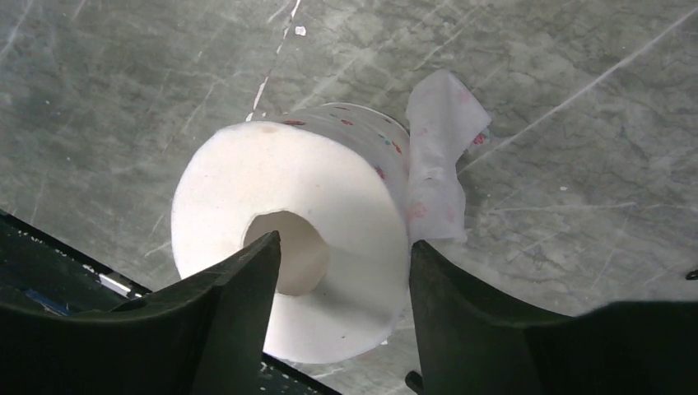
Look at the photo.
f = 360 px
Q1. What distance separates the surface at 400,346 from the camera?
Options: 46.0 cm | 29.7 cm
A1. 29.7 cm

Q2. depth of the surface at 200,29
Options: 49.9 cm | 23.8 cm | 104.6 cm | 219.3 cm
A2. 23.8 cm

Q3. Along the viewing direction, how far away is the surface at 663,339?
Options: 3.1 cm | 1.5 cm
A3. 3.1 cm

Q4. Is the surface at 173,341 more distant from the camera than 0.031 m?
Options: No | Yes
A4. Yes

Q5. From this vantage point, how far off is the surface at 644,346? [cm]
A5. 3.1 cm

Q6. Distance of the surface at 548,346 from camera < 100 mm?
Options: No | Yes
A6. Yes

